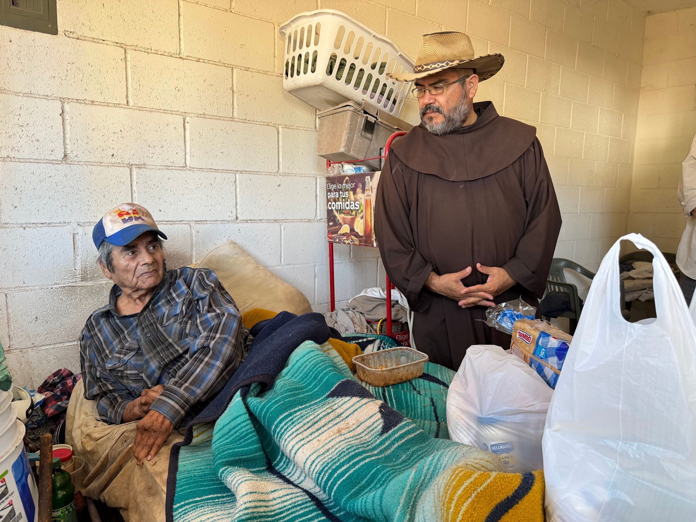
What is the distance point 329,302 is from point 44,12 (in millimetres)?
1803

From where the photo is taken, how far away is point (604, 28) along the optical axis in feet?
13.1

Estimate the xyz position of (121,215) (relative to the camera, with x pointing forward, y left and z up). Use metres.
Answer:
(1.60, 0.77, 0.15)

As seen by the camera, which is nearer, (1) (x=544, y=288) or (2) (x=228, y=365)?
(2) (x=228, y=365)

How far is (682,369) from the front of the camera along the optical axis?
1.75 feet

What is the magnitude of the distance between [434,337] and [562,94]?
275 cm

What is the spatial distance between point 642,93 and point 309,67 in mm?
3829

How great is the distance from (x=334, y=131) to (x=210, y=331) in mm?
1159

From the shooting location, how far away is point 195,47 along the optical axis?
6.87ft

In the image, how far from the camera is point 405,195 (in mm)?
1952

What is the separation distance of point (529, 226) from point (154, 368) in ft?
4.89

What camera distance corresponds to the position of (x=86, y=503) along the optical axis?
150 centimetres

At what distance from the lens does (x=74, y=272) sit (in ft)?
6.31

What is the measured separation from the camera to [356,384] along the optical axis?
3.41 ft

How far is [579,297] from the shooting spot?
3502 mm

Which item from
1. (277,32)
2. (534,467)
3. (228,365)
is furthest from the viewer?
(277,32)

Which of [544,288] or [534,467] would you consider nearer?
[534,467]

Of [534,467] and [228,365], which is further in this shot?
[228,365]

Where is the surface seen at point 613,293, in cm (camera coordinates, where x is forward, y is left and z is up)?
(59, -33, -4)

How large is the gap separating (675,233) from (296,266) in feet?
11.9

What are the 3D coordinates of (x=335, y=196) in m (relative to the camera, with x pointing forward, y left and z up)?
(2.33, 0.06, 0.32)

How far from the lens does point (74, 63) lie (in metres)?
1.84

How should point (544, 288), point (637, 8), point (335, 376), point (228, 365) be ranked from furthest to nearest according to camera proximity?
point (637, 8)
point (544, 288)
point (228, 365)
point (335, 376)
